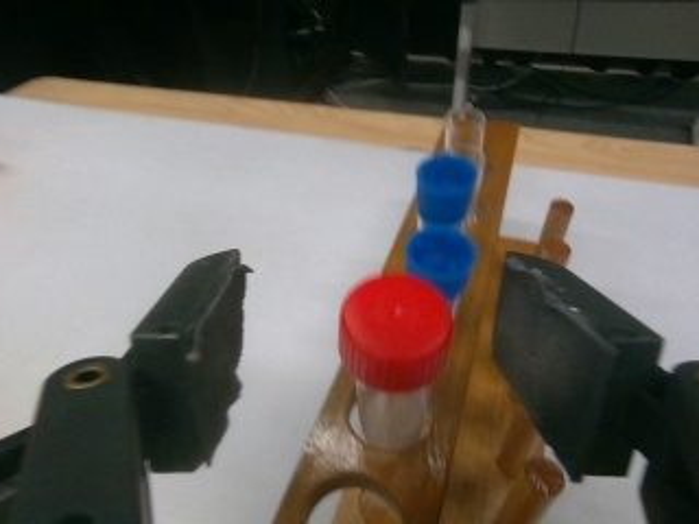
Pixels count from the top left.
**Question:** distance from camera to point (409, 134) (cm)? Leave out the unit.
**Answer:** 44.4

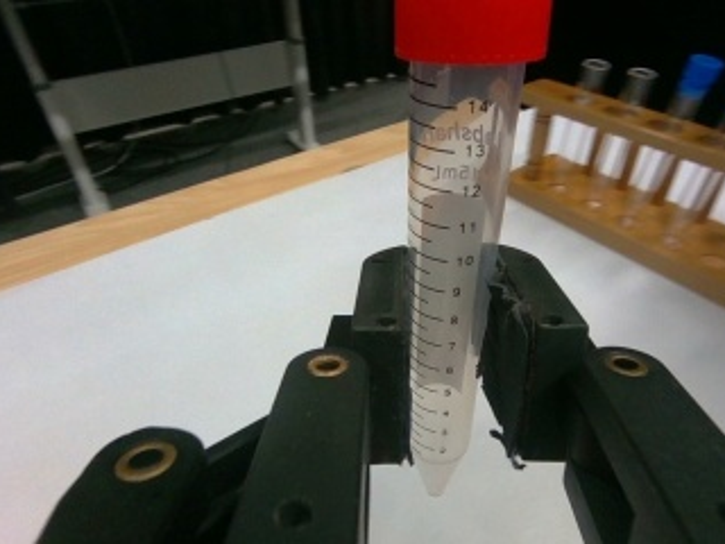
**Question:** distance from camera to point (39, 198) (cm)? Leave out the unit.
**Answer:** 167.9

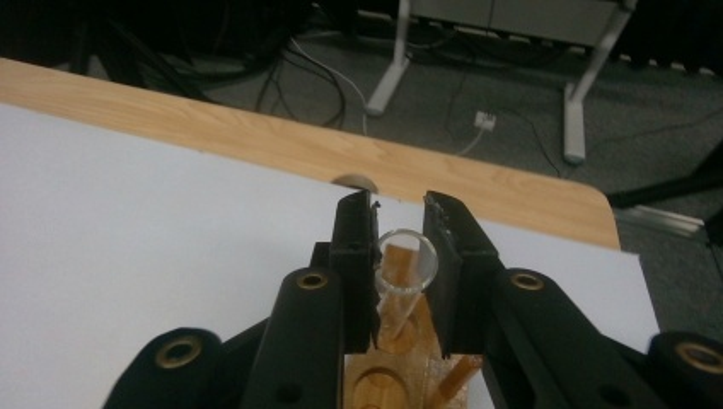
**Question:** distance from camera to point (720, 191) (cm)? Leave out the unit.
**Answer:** 126.5

